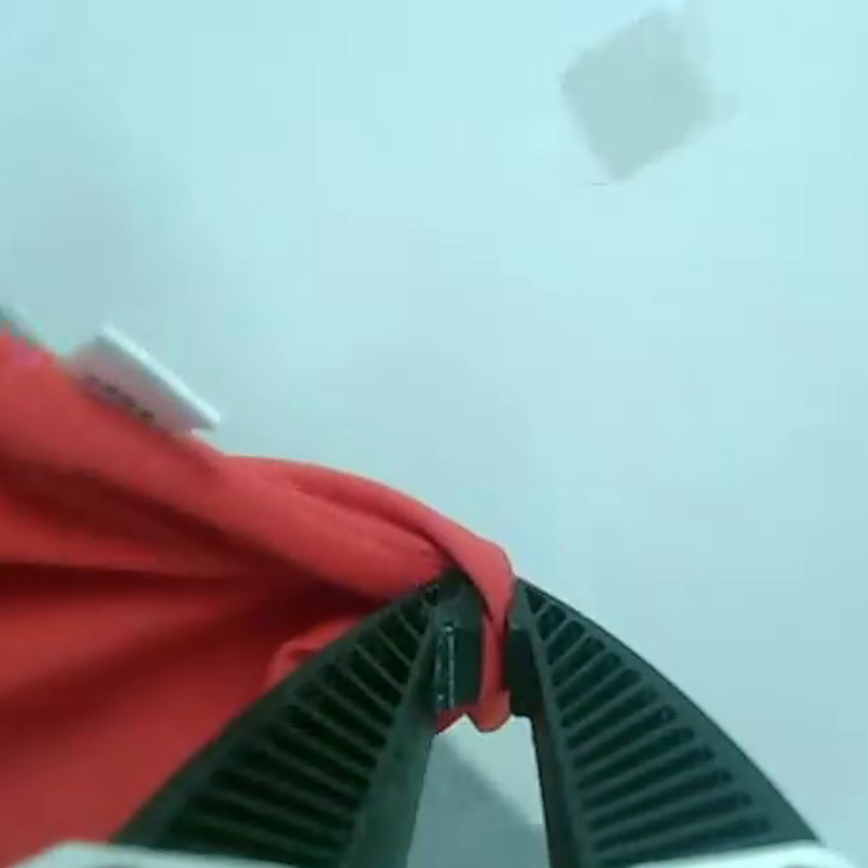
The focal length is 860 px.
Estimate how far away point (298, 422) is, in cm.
49.6
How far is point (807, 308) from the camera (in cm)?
42.2
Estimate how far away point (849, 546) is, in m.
0.435
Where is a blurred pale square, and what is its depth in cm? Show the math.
Location: (647, 86)
Endpoints: (581, 131), (696, 59)
Apparent span = √((696 − 581)² + (131 − 59)²) = 136 px
Actual span ≈ 6.4 cm
Depth = focal length × actual span ÷ apparent span = 860 × 6.4 ÷ 136 = 40.5 cm
